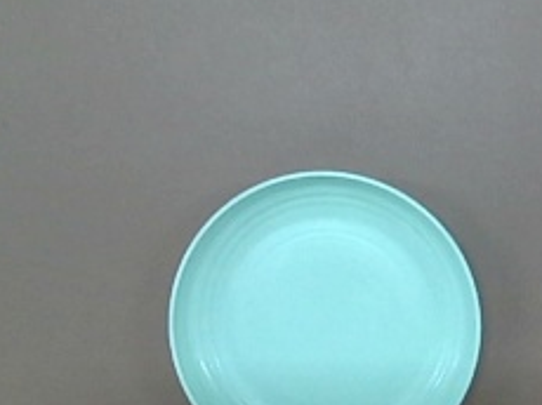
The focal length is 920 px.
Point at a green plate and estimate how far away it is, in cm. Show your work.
Location: (324, 304)
Edge pixels: (170, 326), (479, 326)
Size in pixels = 479 − 170 = 309 px
Actual size ≈ 19.5 cm
Distance from the camera = focal length × actual size ÷ size in pixels = 920 × 19.5 ÷ 309 = 58.1 cm
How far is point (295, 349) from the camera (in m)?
0.596
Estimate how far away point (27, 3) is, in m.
0.582
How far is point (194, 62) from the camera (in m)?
0.584
